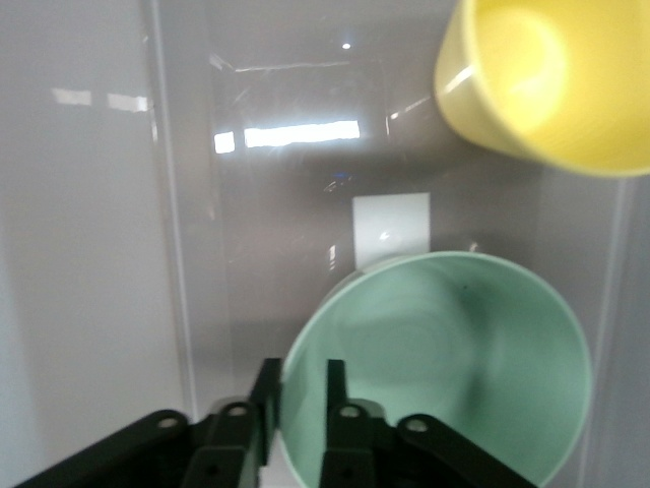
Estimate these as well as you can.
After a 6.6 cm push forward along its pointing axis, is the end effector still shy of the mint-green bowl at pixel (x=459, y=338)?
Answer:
no
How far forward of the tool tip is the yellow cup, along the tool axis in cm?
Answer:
1.4 cm
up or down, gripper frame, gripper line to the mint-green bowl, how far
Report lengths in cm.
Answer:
up by 1.7 cm
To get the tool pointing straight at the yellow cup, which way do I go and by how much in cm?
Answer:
right by 10.2 cm, up by 13.3 cm
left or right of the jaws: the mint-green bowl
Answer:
right
